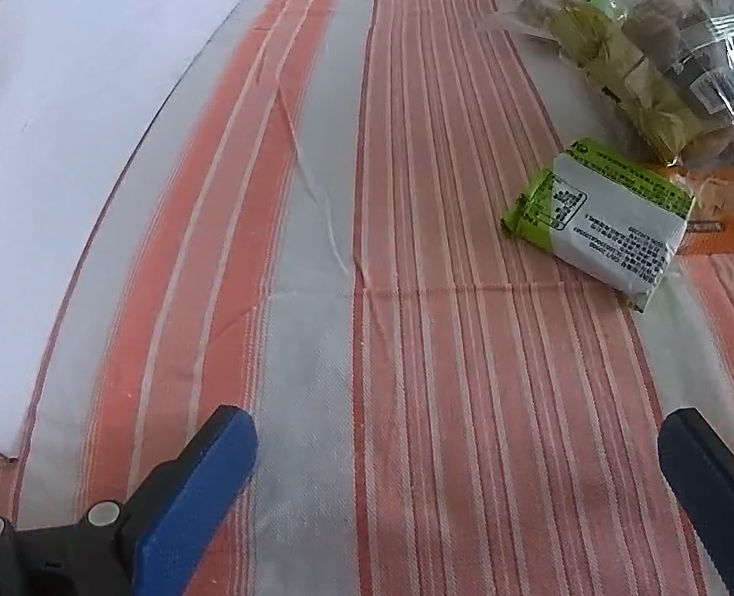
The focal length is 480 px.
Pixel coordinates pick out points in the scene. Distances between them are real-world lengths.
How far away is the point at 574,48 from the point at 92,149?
188 mm

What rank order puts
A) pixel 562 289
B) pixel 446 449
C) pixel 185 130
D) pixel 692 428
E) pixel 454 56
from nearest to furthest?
1. pixel 692 428
2. pixel 446 449
3. pixel 562 289
4. pixel 185 130
5. pixel 454 56

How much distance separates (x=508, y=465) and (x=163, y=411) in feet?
0.306

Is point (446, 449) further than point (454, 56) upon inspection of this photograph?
No

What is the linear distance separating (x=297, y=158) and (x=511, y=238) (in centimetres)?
8.9

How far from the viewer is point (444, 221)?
155mm

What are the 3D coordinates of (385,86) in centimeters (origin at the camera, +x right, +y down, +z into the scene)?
(0.6, -9.9, 20.8)

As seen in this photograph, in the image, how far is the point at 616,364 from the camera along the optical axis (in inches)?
4.67

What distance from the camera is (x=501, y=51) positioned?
22.5 centimetres

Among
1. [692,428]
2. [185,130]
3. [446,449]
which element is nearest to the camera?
[692,428]

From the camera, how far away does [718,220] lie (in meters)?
0.143

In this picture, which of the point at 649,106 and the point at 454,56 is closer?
the point at 649,106

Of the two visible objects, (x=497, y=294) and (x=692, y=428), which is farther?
(x=497, y=294)

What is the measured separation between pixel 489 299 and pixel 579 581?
0.269ft

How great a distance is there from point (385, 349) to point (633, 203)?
0.092 meters

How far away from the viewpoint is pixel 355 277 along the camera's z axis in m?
0.144

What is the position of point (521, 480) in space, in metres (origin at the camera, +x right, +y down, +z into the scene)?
(0.035, 0.045, 0.104)

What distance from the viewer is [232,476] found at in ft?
0.330

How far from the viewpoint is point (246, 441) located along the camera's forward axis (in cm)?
11.0

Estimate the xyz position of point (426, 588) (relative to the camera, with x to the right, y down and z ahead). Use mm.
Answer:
(11, 66, 93)

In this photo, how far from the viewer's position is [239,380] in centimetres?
12.7

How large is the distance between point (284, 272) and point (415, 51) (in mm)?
154

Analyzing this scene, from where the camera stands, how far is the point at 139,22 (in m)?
0.176
